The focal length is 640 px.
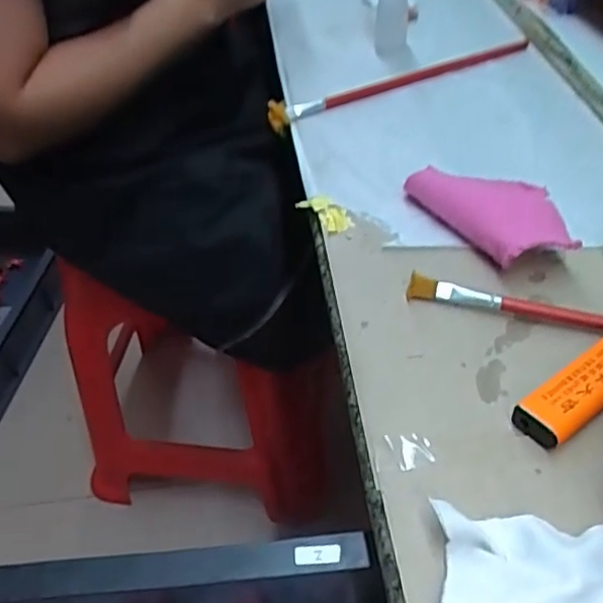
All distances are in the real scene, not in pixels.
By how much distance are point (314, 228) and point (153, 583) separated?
0.222m

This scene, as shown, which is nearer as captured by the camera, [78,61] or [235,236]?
[78,61]

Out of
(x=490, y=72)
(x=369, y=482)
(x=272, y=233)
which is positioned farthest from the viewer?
(x=272, y=233)

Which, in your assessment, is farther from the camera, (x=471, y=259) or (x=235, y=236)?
(x=235, y=236)

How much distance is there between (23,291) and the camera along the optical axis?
1352 mm

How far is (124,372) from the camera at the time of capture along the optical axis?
1256 mm

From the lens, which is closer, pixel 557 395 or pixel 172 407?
pixel 557 395

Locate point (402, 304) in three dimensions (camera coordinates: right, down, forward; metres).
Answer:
(0.054, 0.001, 0.339)

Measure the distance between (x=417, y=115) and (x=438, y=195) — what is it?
0.107 m

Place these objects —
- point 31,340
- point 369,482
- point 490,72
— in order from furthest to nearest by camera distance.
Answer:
1. point 31,340
2. point 490,72
3. point 369,482

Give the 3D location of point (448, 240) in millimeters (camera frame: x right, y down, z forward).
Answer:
(86, -36, 373)

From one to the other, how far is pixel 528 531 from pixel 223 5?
519 mm

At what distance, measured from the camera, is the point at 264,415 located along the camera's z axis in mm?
1293

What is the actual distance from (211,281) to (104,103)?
0.187 m

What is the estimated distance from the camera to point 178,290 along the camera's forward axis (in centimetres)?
62.2

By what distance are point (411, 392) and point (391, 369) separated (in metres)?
0.016

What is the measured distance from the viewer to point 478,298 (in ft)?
1.092

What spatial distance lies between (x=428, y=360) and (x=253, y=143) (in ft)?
1.337

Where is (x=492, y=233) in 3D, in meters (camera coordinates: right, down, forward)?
(0.106, -0.038, 0.355)

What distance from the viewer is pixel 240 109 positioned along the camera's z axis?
2.163 ft

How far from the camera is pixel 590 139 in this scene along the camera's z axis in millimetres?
463

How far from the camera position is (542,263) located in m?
0.363

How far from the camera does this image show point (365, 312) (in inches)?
13.21
